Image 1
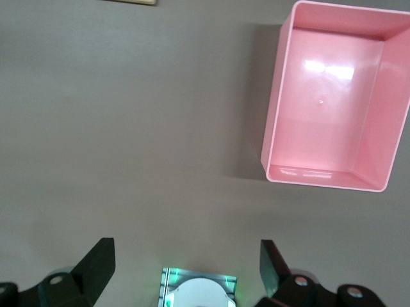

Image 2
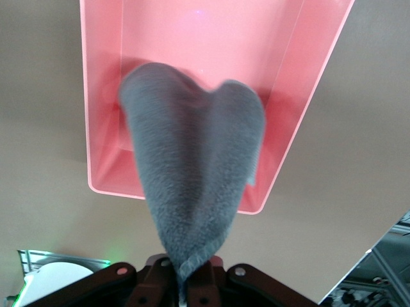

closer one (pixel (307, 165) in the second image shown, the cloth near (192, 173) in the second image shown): The cloth near (192, 173) in the second image shown.
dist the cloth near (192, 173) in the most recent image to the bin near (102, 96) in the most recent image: 0.214 meters.
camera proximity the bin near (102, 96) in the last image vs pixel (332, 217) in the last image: The bin near (102, 96) in the last image.
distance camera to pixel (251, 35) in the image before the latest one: 0.521 meters.
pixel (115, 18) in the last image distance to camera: 0.293 meters.
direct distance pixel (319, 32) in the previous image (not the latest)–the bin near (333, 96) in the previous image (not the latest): 0.137 meters.
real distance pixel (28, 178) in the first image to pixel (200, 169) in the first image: 0.414 meters.
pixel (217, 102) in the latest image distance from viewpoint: 0.206 meters.
